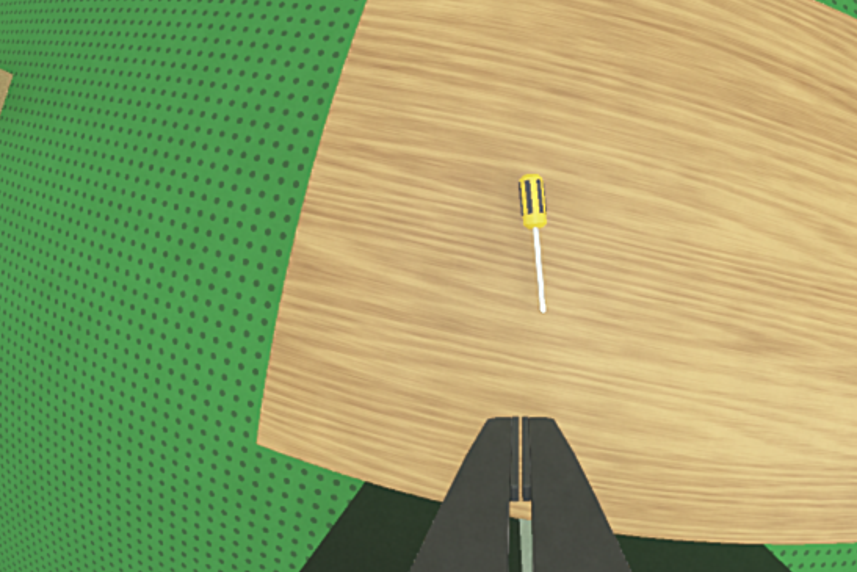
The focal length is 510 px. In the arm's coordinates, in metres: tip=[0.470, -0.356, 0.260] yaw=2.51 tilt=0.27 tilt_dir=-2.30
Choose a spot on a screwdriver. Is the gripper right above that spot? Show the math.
Screwdriver: at (535, 220)
Going straight down, the gripper lands at: (511, 328)
Error right in the picture ~ 0.019 m
Error up in the picture ~ 0.082 m
Picture right, in the arm's axes = (cos(yaw), sin(yaw)) = (cos(2.51), sin(2.51)) = (-0.807, 0.590)
Picture up, in the arm's axes = (-sin(yaw), cos(yaw)) = (-0.590, -0.807)
Move = error right * picture right + error up * picture up = 0.019 * (-0.807, 0.590) + 0.082 * (-0.590, -0.807) = (-0.064, -0.055) m
New position = tip + move = (0.470, -0.356) + (-0.064, -0.055) = (0.406, -0.411) m
Distance to move = sqrt((-0.064)**2 + (-0.055)**2) = 0.084 m
Lined up (within 0.02 m)? 0.084 >= 0.02, so no
